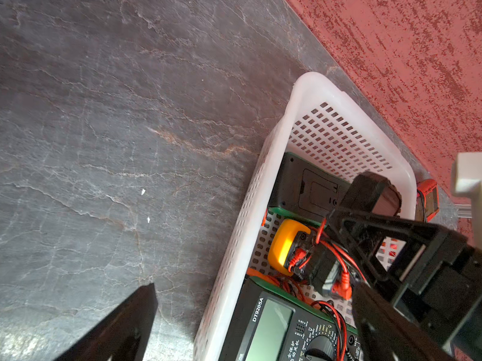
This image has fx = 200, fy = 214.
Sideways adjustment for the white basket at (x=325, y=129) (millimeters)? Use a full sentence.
The lateral shift required before the jaws line up with the white basket at (x=325, y=129) is 100 millimetres to the right.
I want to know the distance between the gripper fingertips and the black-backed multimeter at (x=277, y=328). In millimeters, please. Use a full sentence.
The separation between the fingertips and the black-backed multimeter at (x=277, y=328) measures 134 millimetres.
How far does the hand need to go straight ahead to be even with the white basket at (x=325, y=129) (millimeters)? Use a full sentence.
The forward distance from the fingertips along the gripper's pointing direction to the white basket at (x=325, y=129) is 212 millimetres.
